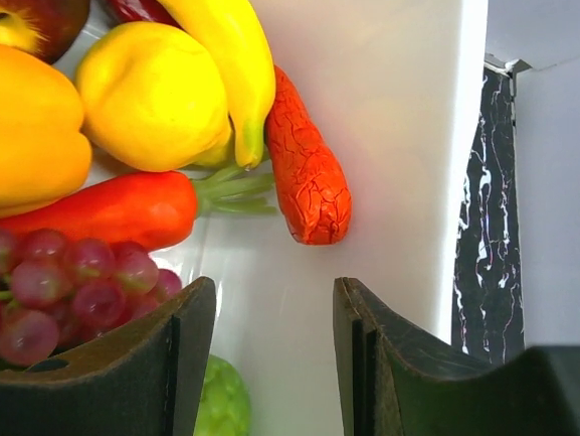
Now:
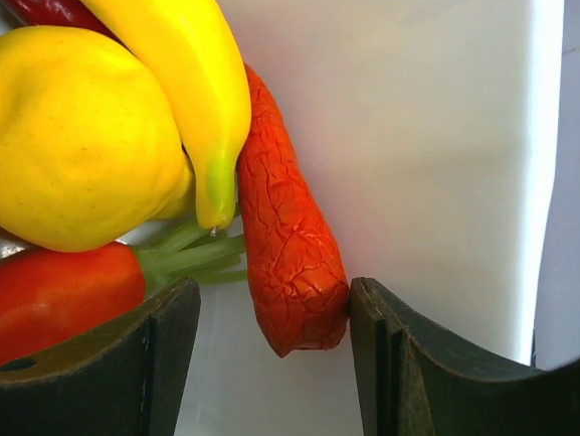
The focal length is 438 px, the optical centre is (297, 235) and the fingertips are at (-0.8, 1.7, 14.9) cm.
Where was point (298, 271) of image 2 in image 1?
[317, 174]
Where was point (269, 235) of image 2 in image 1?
[295, 156]
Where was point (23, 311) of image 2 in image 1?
[119, 208]
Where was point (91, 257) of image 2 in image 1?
[164, 179]
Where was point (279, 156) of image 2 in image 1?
[300, 113]
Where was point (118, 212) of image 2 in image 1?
[186, 146]
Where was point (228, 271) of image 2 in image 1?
[258, 197]
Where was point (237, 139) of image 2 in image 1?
[265, 104]
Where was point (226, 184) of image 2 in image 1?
[257, 134]
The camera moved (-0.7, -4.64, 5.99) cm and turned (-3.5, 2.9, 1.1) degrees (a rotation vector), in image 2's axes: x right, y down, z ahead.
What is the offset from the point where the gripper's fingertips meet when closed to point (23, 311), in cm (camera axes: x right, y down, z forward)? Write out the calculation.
Match in image 1: (119, 208)
Lens distortion: small
Corrected for the turn = (119, 208) rotated by (3.5, -2.9, -1.1) degrees = (91, 184)
Shift in y = 184 - 311 = -127 px
Pixels from centre = 184 - 235 = -51 px
Depth = (focal length * move down - pixels from centre * move ahead) / shift = (438 * (-4.64) - (-51) * 5.99) / (-127) = (-2032.32 - (-305.49)) / (-127) = -1726.83 / (-127) = 13.6 cm
Right of the camera = (x - centre x) * depth / focal length = (23 - 297) * 13.6 / 438 = -8.5 cm
Down from the camera = (y - centre y) * depth / focal length = (311 - 235) * 13.6 / 438 = 2.4 cm
From the fingertips = (right, down, depth) - fingertips = (-8.5, 2.4, 13.6) - (-0.8, 1.7, 14.9) = (-7.7, 0.7, -1.3) cm
Would the fingertips close on that exact spot? no
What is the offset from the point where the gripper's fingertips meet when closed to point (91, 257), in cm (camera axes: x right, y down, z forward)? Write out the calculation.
Match in image 1: (164, 179)
Lens distortion: small
Corrected for the turn = (164, 179) rotated by (3.5, -2.9, -1.1) degrees = (137, 153)
Shift in y = 153 - 257 = -104 px
Pixels from centre = 153 - 235 = -82 px
Depth = (focal length * move down - pixels from centre * move ahead) / shift = (438 * (-4.64) - (-82) * 5.99) / (-104) = (-2032.32 - (-491.18)) / (-104) = -1541.14 / (-104) = 14.8 cm
Right of the camera = (x - centre x) * depth / focal length = (91 - 297) * 14.8 / 438 = -7.0 cm
Down from the camera = (y - centre y) * depth / focal length = (257 - 235) * 14.8 / 438 = 0.7 cm
From the fingertips = (right, down, depth) - fingertips = (-7.0, 0.7, 14.8) - (-0.8, 1.7, 14.9) = (-6.2, -1.0, -0.1) cm
Would the fingertips close on that exact spot? no
